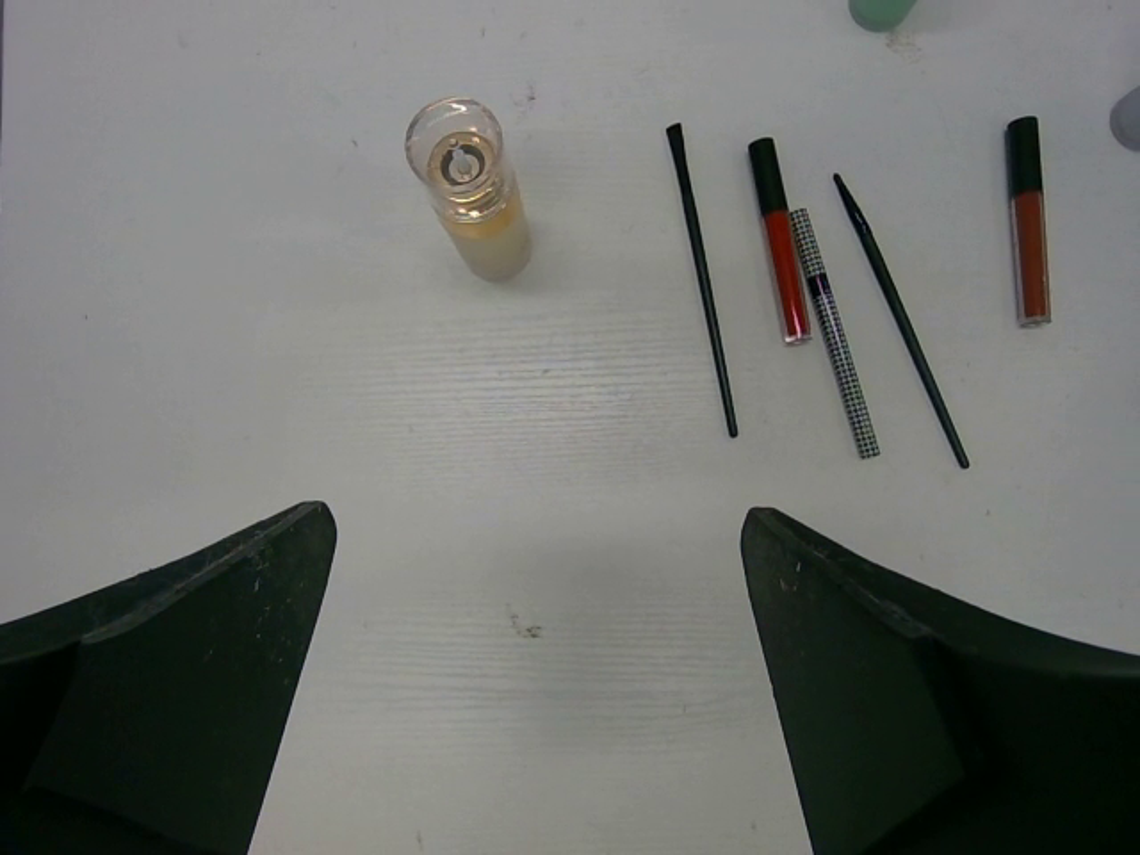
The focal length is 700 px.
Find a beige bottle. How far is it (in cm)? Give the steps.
Pixel: (453, 146)
Edges: (436, 209), (511, 169)
Span in the image = √((511 − 436)² + (209 − 169)²) = 85 px
Actual span ≈ 3.2 cm
Depth = focal length × actual span ÷ span in the image = 700 × 3.2 ÷ 85 = 26.4 cm
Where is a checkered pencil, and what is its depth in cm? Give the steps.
Pixel: (802, 227)
Edges: (796, 210), (870, 456)
Span in the image = √((870 − 796)² + (456 − 210)²) = 257 px
Actual span ≈ 12.8 cm
Depth = focal length × actual span ÷ span in the image = 700 × 12.8 ÷ 257 = 34.9 cm
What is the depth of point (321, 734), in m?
0.345
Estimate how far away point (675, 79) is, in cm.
35.8
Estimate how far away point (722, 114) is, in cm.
35.6
